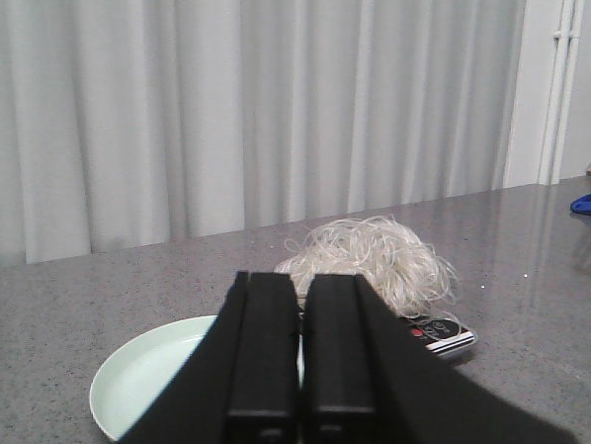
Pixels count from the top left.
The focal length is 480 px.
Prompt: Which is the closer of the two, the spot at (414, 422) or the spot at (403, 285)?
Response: spot at (414, 422)

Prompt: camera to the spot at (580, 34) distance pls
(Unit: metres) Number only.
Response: 1.124

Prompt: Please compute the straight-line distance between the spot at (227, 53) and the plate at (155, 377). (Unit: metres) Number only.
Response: 0.497

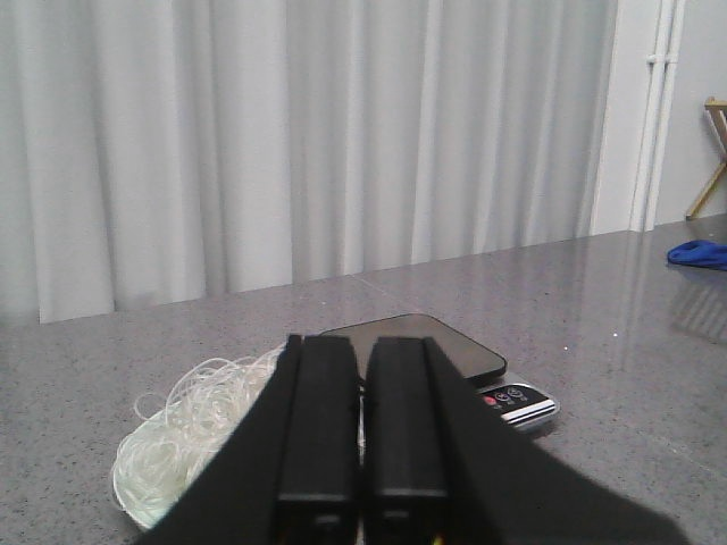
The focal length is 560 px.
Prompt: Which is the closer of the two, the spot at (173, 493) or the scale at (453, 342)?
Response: spot at (173, 493)

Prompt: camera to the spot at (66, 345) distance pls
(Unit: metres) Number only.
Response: 0.608

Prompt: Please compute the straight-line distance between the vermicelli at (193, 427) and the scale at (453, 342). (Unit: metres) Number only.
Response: 0.265

